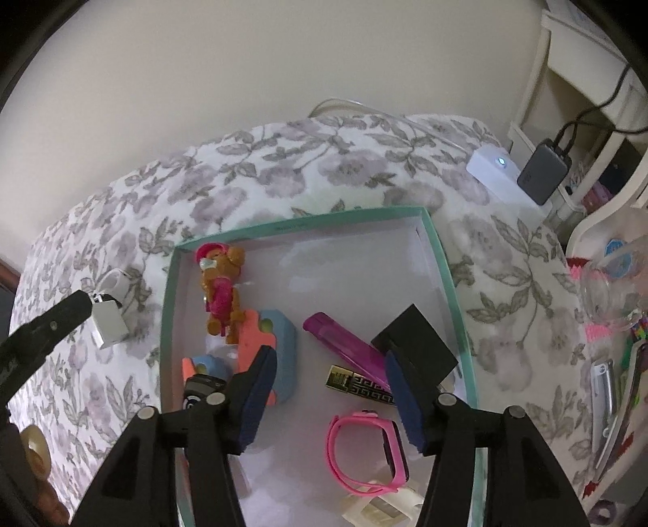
1. Which of the point at x=229, y=301 and the point at x=228, y=196 is at the greater distance from the camera?
point at x=228, y=196
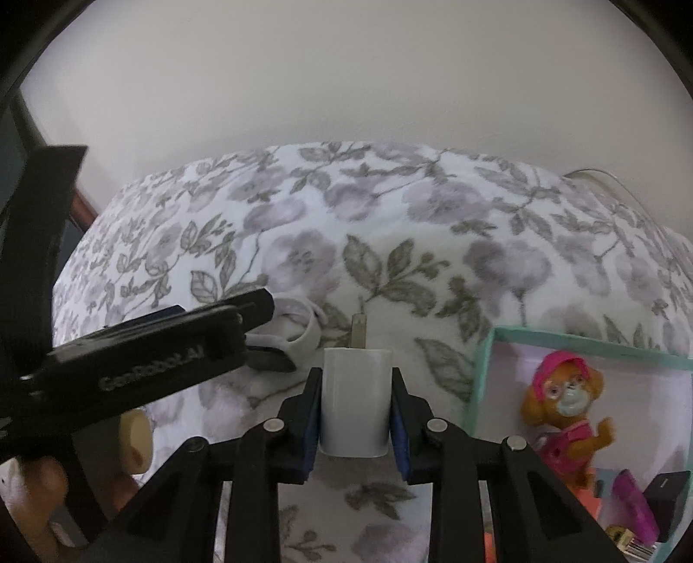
2. Which of the point at x=247, y=156 and the point at x=499, y=165 is at the greater distance from the camera?
point at x=247, y=156
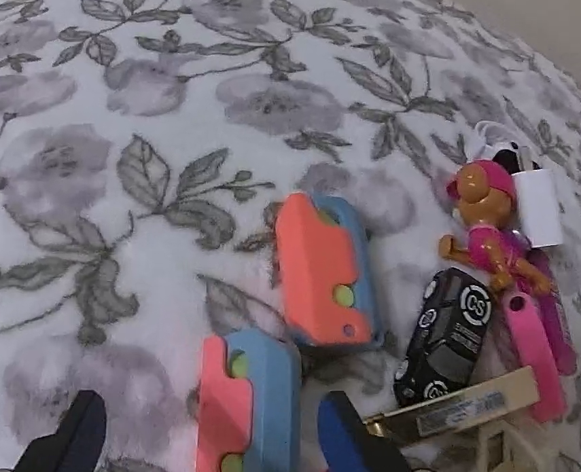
3. Which of the point at x=138, y=386 and the point at x=484, y=96 is at the greater distance from the camera?
point at x=484, y=96
